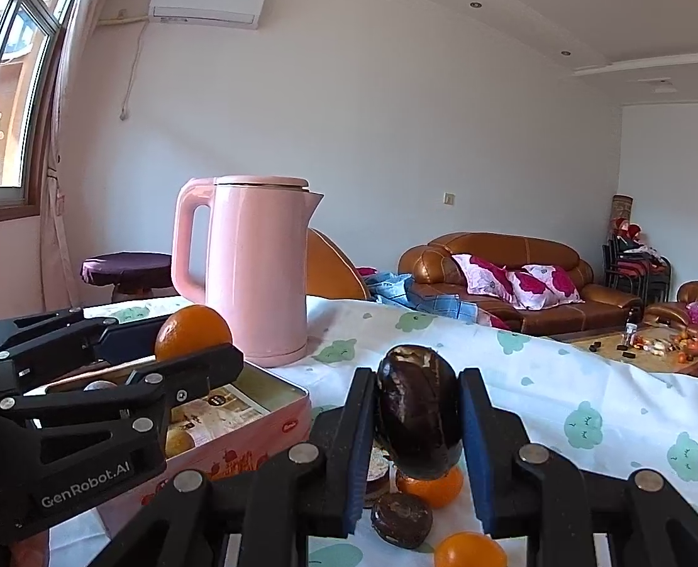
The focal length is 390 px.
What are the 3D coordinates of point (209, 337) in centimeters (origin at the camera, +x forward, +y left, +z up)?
(16.5, 6.4, -2.4)

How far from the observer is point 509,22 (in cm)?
267.5

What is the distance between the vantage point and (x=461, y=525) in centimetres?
21.6

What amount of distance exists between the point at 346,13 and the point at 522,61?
1.788 meters

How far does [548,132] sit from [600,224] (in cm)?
133.3

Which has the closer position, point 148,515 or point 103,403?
point 148,515

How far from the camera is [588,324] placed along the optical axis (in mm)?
2450

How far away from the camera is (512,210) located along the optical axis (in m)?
3.232

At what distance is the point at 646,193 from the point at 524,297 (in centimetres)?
260.6

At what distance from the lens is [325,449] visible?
0.077 meters

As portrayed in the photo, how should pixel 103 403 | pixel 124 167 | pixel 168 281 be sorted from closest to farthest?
pixel 103 403 → pixel 168 281 → pixel 124 167

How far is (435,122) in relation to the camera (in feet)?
9.277

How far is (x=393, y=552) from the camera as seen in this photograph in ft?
0.636

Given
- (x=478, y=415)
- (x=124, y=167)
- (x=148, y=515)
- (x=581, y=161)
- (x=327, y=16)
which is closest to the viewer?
(x=148, y=515)

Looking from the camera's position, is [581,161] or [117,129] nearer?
[117,129]

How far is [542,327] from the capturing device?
89.49 inches

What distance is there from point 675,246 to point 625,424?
422.8cm

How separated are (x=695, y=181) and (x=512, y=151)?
2207mm

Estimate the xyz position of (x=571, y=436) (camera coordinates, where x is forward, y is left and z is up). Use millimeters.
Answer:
(315, -215, -155)

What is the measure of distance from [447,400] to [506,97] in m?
3.647

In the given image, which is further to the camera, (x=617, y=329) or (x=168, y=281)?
(x=617, y=329)

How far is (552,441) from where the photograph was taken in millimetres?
305

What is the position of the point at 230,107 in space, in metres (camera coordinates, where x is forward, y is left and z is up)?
(2.306, 0.829, 1.153)
